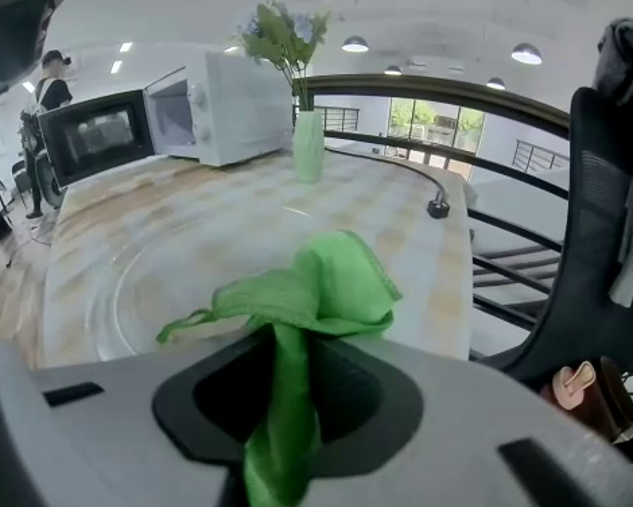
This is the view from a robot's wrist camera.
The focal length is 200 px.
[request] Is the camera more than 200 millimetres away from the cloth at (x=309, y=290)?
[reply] Nope.
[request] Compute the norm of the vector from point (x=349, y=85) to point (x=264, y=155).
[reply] It comes to 442 millimetres.
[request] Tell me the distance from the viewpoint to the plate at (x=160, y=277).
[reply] 151 millimetres or so.
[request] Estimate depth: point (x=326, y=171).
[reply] Roughly 409 millimetres from the viewpoint.
